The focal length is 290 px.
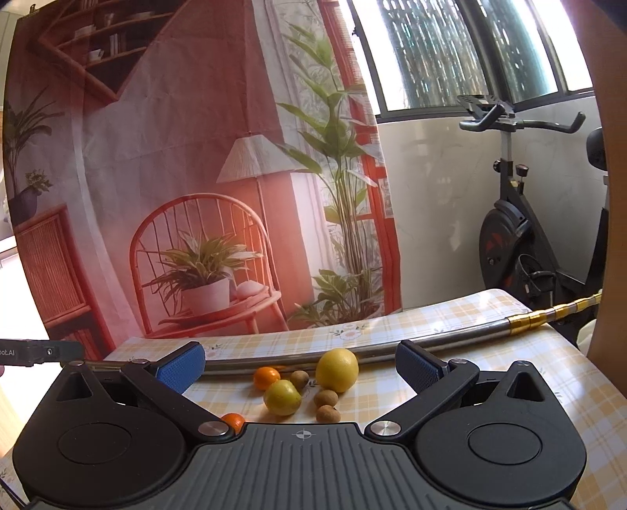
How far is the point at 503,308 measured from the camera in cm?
43.5

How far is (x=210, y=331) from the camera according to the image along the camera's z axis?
0.81 meters

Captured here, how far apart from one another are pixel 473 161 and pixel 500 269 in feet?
1.89

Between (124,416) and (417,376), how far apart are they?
0.11 m

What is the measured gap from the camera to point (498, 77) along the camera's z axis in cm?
106.1

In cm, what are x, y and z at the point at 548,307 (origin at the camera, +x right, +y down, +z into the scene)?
(73.2, 9.4, 63.2)

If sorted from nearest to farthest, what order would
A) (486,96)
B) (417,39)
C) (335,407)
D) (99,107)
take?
(335,407)
(99,107)
(486,96)
(417,39)

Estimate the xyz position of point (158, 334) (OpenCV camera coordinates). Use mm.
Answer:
(-407, 166, 752)

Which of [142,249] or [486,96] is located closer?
[142,249]

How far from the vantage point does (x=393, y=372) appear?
14.76 inches

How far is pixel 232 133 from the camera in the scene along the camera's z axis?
0.73 m

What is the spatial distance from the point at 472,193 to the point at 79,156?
5.279 ft

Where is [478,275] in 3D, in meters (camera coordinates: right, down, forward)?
(0.952, 0.000, 1.362)

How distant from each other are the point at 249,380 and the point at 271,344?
0.357 ft

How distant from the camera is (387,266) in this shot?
104.6cm

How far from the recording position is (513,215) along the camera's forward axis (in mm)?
875

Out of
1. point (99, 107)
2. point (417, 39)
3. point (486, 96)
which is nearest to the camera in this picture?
point (99, 107)

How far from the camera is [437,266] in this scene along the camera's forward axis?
1.40 m

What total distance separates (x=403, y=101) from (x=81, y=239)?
1575 mm

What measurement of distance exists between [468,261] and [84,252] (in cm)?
163.2

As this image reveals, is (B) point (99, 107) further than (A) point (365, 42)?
No

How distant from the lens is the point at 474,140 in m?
1.16
